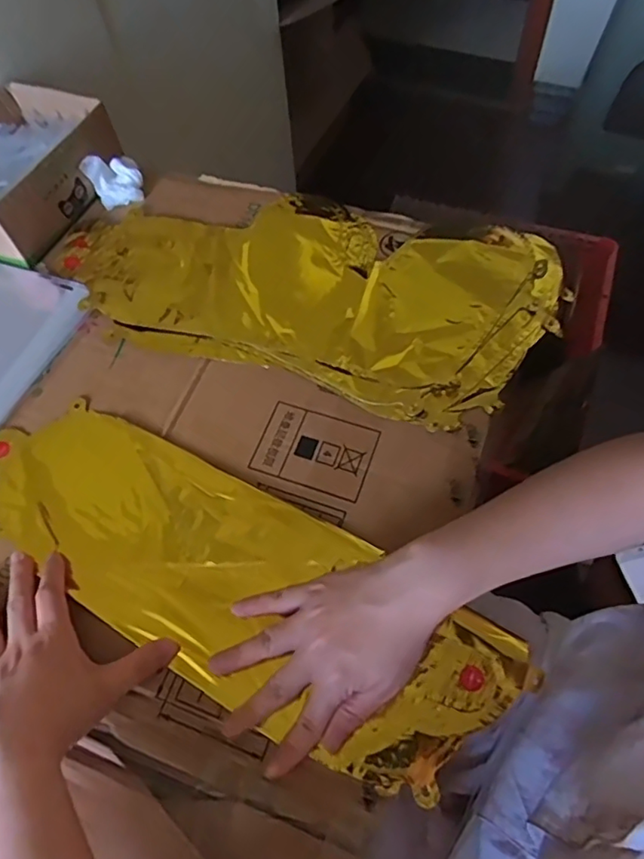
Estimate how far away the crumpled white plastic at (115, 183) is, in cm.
60.2
